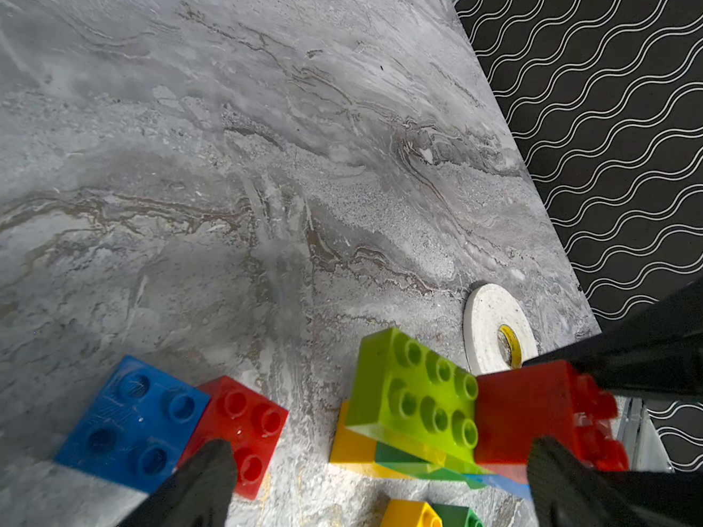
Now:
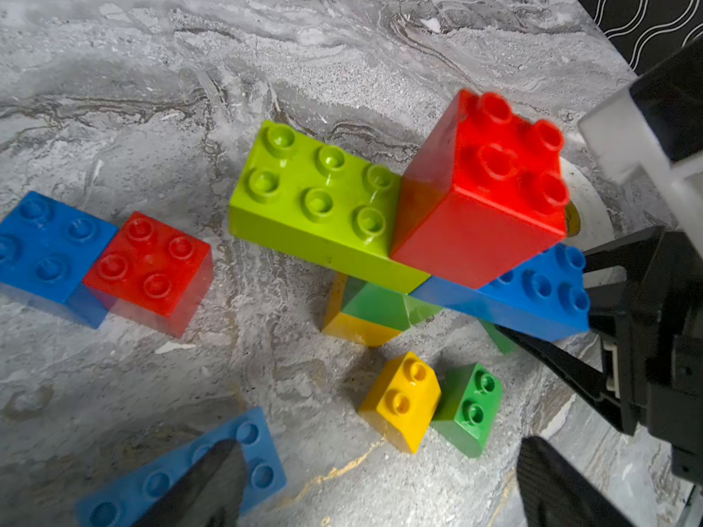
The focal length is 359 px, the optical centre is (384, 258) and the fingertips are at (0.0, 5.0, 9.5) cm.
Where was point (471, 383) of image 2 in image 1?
out of view
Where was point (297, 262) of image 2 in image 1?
[323, 397]
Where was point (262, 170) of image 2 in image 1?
[403, 389]
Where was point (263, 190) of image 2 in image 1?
[405, 412]
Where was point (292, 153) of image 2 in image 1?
[416, 367]
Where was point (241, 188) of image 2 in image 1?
[387, 403]
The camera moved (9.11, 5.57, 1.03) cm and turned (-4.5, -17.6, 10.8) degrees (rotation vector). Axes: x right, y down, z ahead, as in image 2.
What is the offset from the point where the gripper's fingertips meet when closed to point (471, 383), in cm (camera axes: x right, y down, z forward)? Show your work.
Same point in image 1: out of view, so can't triangulate
Depth ≈ 18.1 cm
Right of the camera ≈ 4.4 cm
Down from the camera ≈ 5.9 cm
From the fingertips = (right, down, depth) − fingertips = (4.4, 5.9, 18.1) − (0.0, 5.0, 9.5) = (4.4, 0.9, 8.6) cm
Between the fingers? no
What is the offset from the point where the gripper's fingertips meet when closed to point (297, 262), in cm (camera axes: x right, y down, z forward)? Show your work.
Same point in image 1: (323, 397)
Lens distortion: small
Corrected for the turn = (323, 397) rotated by (4.5, 17.6, -10.8) degrees = (458, 365)
Parallax in x = 458 − 297 = 161 px
Pixels from centre = 458 − 384 = 74 px
Depth = (focal length × move right − pixels from centre × move ahead) ÷ parallax = (359 × 9.11 − 74 × 1.03) ÷ 161 = (3270.49 − 76.22) ÷ 161 = 3194.27 ÷ 161 = 19.8 cm
Right of the camera = (x − centre x) × depth ÷ focal length = (297 − 384) × 19.8 ÷ 359 = -4.8 cm
Down from the camera = (y − centre y) × depth ÷ focal length = (262 − 258) × 19.8 ÷ 359 = 0.2 cm
From the fingertips = (right, down, depth) − fingertips = (-4.8, 0.2, 19.8) − (0.0, 5.0, 9.5) = (-4.8, -4.8, 10.3) cm
Between the fingers? no
